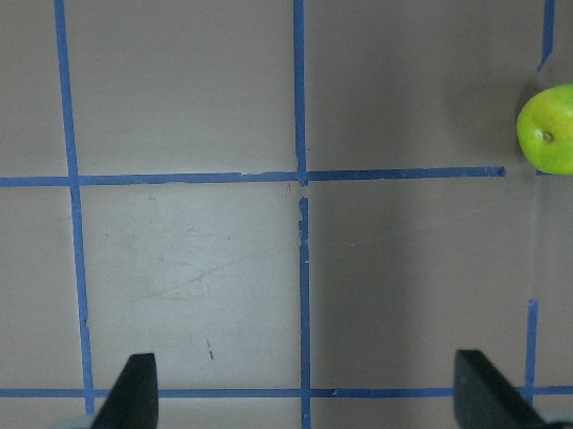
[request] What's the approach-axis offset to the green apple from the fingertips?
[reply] Roughly 28.6 cm.
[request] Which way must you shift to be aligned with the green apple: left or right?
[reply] Right.
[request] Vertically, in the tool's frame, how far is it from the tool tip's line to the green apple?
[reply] 6.5 cm up.
